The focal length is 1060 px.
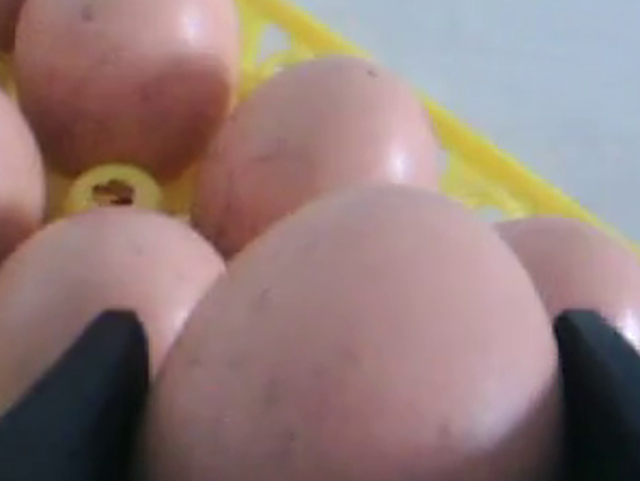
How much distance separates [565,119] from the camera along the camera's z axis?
28.6 centimetres

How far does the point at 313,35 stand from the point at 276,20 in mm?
11

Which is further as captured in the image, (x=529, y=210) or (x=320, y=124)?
(x=529, y=210)

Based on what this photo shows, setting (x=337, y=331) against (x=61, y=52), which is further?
(x=61, y=52)

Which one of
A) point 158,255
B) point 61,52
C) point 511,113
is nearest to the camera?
point 158,255

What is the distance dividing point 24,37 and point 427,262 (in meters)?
0.13

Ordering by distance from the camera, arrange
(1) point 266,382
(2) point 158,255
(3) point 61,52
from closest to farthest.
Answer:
1. (1) point 266,382
2. (2) point 158,255
3. (3) point 61,52

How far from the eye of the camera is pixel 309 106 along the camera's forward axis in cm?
18.3

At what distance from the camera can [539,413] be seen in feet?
0.32

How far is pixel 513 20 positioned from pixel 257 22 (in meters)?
0.09

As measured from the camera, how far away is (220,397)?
0.09 metres

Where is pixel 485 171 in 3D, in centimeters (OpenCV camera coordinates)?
(3.6, -1.5, 22.7)

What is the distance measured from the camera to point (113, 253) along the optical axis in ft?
0.52

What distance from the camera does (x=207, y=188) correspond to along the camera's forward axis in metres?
0.19

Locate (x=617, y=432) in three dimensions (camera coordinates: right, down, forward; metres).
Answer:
(0.026, 0.016, 0.094)

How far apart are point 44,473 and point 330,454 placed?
0.073 ft

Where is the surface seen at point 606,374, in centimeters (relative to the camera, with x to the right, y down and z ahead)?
(2.7, 1.3, 10.2)

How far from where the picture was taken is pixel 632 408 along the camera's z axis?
96 mm

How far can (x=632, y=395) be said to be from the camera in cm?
9.8

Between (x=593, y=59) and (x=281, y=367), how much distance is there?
0.773ft

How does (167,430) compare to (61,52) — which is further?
(61,52)

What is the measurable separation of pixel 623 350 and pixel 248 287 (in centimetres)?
3.8

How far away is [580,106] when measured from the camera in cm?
29.1
